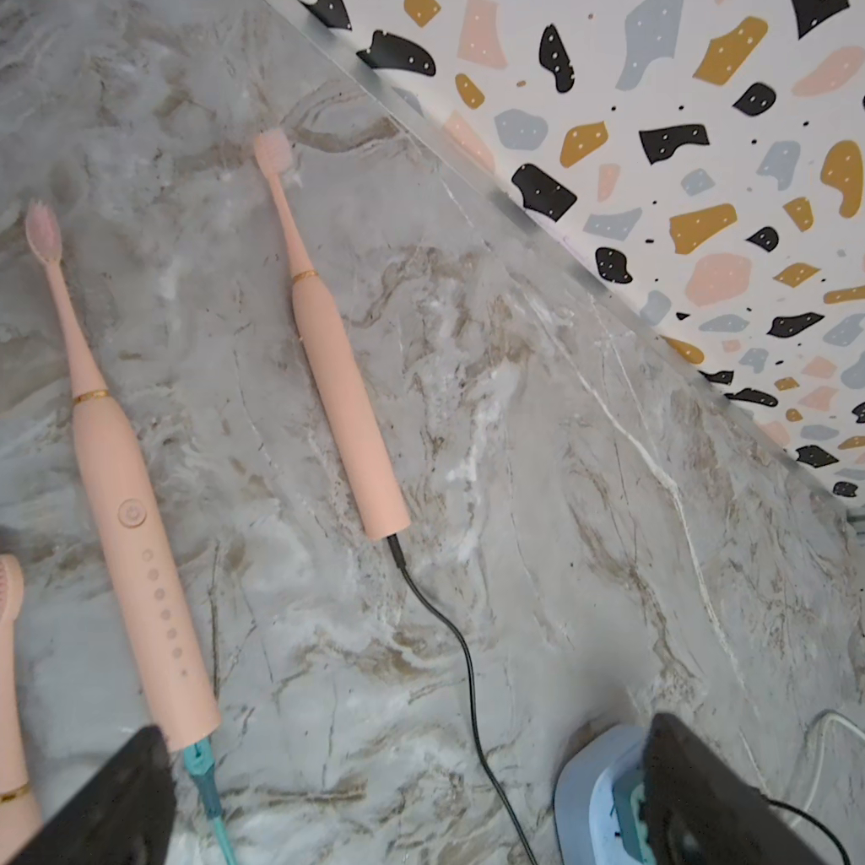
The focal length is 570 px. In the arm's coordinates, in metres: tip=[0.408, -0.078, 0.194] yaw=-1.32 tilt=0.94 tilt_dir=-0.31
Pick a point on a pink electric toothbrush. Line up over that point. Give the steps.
Pink electric toothbrush: pixel (113, 470)
Going straight down, the gripper lands at: (157, 671)
Gap right in the image ≈ -0.024 m
Gap up in the image ≈ 0.071 m
Image right, in the arm's axes = (cos(yaw), sin(yaw)) = (cos(-1.32), sin(-1.32)) = (0.248, -0.969)
Image up, in the arm's axes = (-sin(yaw), cos(yaw)) = (0.969, 0.248)
Move = gap right × image right + gap up × image up = -0.024 × (0.248, -0.969) + 0.071 × (0.969, 0.248) = (0.063, 0.041) m
Goal = tip + move = (0.408, -0.078) + (0.063, 0.041) = (0.471, -0.037) m
Distance to move = √(0.063² + 0.041²) = 0.075 m
Lined up before moving (within 0.02 m)? 0.075 ≥ 0.02, so no
